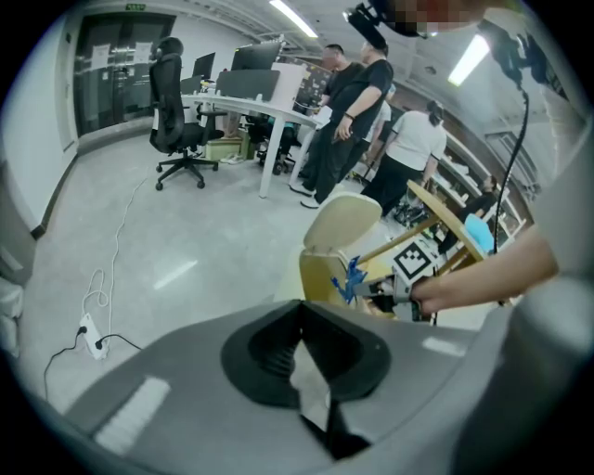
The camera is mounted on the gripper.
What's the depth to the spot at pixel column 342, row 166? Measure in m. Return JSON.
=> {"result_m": 1.099}
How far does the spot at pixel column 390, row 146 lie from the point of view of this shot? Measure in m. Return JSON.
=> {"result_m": 1.188}
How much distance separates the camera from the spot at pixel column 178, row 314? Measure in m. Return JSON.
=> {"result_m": 0.459}
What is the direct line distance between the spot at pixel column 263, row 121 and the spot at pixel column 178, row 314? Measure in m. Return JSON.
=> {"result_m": 1.965}
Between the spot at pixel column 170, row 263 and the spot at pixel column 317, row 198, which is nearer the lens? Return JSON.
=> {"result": "spot at pixel column 170, row 263"}
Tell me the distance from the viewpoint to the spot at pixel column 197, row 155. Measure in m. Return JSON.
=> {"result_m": 1.123}
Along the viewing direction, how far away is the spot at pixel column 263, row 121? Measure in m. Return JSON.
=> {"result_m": 1.412}
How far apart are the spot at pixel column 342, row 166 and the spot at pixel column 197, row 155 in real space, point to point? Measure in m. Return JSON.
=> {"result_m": 1.403}
